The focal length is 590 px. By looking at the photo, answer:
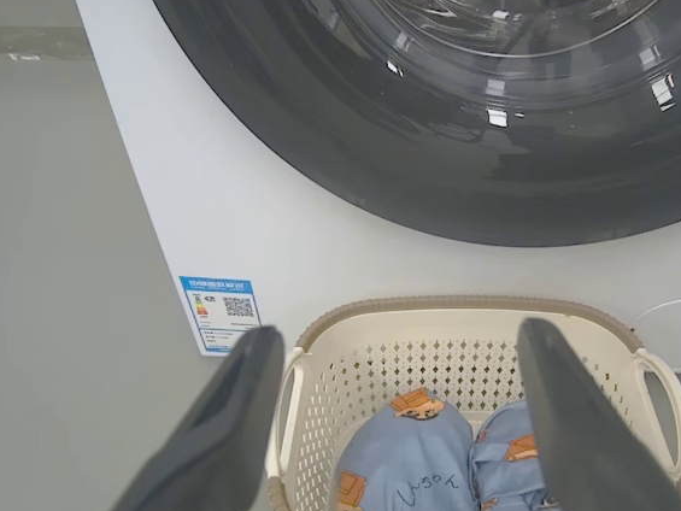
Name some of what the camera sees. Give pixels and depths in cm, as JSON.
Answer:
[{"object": "clothes", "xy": [412, 487], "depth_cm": 46.9}, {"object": "basket", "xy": [467, 306], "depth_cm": 52.7}, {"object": "door", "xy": [251, 54], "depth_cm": 37.4}]

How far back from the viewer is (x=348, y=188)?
1.405ft

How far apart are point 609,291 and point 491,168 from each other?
19.4 cm

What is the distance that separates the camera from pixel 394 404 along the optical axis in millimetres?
533

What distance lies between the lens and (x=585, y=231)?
42.0 cm

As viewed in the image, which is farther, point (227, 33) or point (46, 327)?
point (46, 327)

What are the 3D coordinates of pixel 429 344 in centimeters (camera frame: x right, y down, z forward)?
(8.1, 8.1, 54.6)

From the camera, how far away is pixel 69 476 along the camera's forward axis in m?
0.581

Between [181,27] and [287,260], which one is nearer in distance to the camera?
[181,27]

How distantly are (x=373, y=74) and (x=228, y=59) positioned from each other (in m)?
0.091

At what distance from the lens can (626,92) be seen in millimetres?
386

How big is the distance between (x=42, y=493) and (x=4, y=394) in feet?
0.436

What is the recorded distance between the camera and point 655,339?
54.7 cm

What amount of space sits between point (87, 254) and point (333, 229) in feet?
1.415

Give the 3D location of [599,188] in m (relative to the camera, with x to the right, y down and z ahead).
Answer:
(0.177, -0.045, 0.396)

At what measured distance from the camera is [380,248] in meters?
0.510

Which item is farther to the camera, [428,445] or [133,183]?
[133,183]

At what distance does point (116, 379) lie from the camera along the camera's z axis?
65.7cm
